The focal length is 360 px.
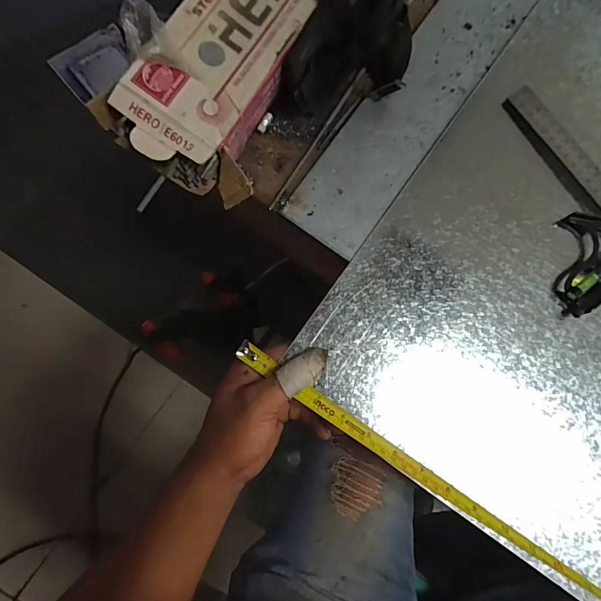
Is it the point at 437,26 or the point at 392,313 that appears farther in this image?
the point at 437,26

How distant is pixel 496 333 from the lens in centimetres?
29.9

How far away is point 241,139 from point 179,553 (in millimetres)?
335

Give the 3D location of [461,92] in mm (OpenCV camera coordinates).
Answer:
(151, -191, 341)

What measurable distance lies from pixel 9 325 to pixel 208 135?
5.007 feet

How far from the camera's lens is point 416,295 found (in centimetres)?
30.4

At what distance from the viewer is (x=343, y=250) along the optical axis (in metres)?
0.311

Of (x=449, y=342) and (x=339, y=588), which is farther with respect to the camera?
(x=339, y=588)

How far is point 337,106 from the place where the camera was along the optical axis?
0.342 meters

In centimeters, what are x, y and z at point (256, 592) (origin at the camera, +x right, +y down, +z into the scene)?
(-4.5, 31.2, 36.9)

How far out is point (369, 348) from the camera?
295mm

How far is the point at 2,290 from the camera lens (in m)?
1.392

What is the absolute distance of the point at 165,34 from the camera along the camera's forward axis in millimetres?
284

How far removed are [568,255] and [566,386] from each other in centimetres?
11.6

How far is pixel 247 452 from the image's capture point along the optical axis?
0.264 metres

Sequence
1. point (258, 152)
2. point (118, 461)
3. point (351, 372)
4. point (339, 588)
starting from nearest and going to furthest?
point (351, 372) → point (258, 152) → point (339, 588) → point (118, 461)

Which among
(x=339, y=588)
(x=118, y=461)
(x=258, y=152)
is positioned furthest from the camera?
(x=118, y=461)

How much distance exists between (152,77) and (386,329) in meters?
0.262

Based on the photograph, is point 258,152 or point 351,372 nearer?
point 351,372

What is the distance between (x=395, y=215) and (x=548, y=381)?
193mm

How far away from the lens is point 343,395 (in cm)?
28.8

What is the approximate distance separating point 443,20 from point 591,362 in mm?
344

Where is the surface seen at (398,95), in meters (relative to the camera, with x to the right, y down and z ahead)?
(0.093, -0.189, 0.345)
